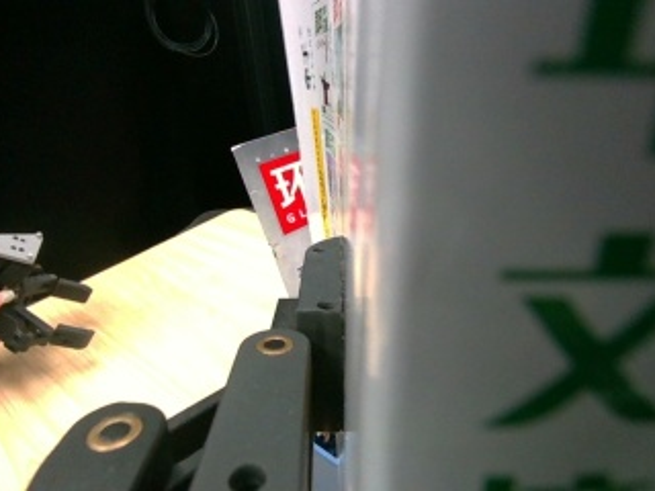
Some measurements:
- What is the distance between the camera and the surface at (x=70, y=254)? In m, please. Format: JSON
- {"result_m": 1.552}
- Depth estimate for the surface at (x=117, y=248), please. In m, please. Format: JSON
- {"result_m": 1.683}
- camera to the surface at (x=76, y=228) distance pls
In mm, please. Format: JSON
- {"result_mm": 1536}
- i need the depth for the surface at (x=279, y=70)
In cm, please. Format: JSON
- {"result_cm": 167.8}
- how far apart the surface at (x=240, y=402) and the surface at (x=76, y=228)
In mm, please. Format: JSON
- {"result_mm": 1691}
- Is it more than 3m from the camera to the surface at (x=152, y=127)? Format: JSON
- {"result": false}
